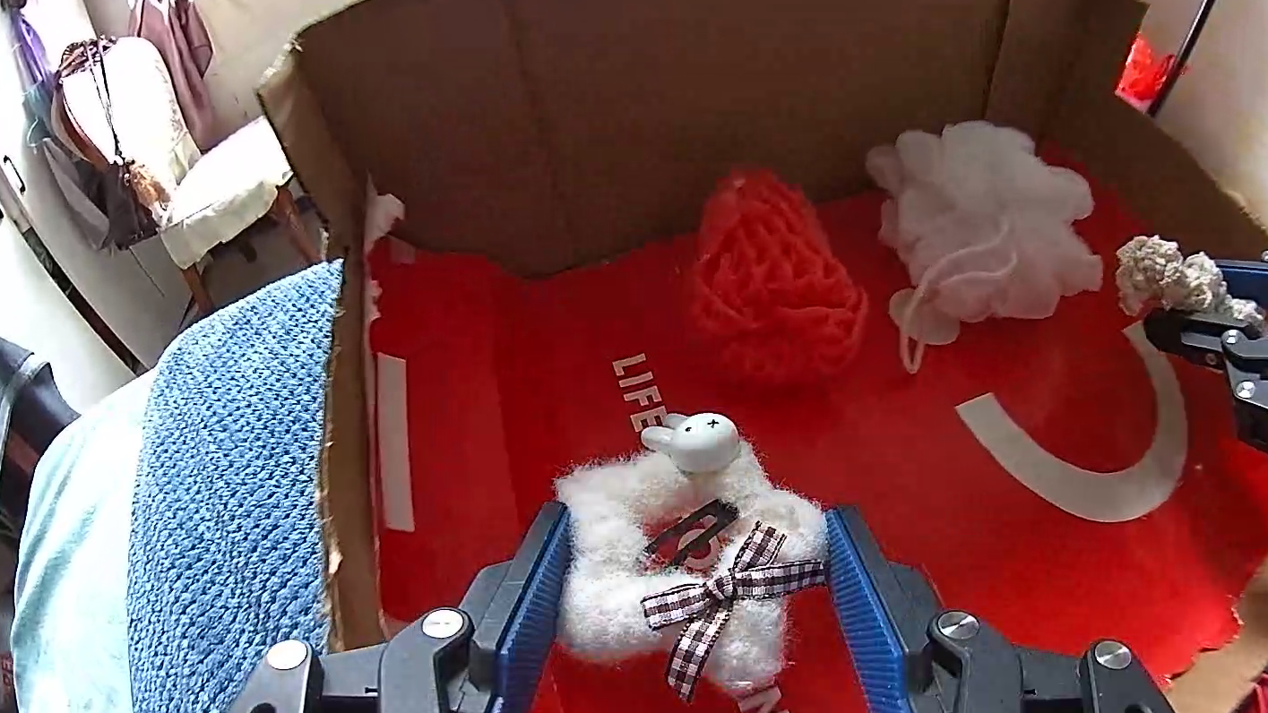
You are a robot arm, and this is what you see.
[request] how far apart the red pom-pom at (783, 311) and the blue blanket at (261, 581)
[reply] about 21.2 cm
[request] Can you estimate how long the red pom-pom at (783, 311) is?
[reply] about 7.0 cm
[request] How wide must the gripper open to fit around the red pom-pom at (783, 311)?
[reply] about 5.0 cm
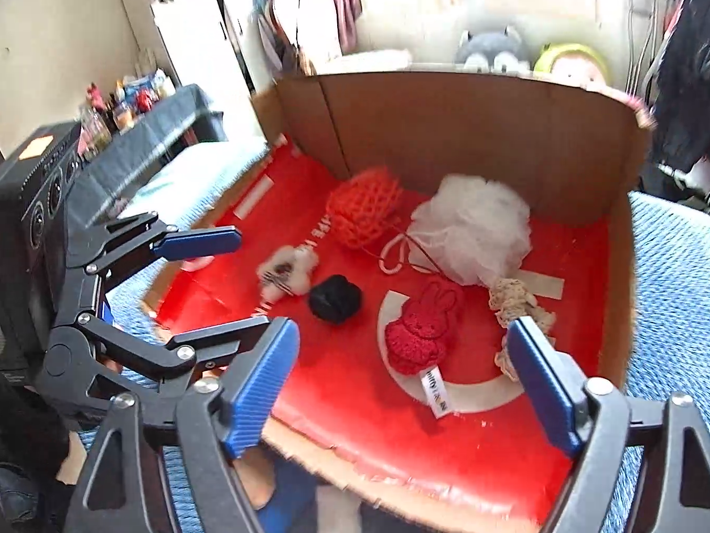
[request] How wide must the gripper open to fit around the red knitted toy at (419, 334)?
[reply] about 3.8 cm
